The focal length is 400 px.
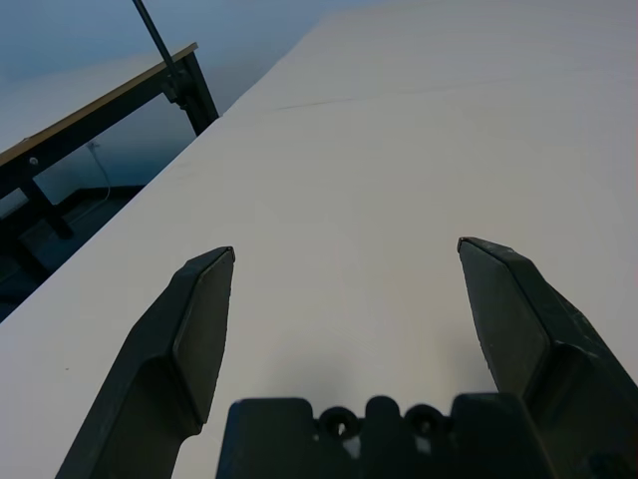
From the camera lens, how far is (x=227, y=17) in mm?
1392

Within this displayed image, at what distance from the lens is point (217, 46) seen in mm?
1470

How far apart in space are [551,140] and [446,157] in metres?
0.079

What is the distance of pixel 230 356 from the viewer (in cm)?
20.3

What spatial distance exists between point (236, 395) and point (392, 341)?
0.253ft

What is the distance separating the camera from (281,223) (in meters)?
0.292

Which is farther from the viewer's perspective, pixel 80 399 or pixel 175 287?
pixel 80 399

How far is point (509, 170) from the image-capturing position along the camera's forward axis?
0.283 m

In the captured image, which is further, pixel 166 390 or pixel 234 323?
pixel 234 323

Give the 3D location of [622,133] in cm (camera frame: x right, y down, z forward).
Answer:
(22.2, -8.3, 29.0)

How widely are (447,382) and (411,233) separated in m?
0.107

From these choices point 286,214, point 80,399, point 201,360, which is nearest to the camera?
point 201,360

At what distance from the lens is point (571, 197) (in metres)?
0.245

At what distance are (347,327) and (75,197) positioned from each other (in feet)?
8.585

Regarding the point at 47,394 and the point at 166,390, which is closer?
the point at 166,390

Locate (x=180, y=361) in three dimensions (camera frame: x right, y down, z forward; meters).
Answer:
(-0.028, 0.023, 0.078)

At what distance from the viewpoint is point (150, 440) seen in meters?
0.073

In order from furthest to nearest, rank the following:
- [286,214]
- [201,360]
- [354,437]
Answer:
[286,214], [201,360], [354,437]

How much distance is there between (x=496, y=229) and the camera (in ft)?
0.773

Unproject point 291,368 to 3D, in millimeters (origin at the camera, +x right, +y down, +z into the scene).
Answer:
(-15, 59, 189)

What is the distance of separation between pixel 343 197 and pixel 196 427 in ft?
0.760

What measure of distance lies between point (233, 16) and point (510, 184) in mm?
1422

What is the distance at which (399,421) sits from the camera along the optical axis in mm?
62
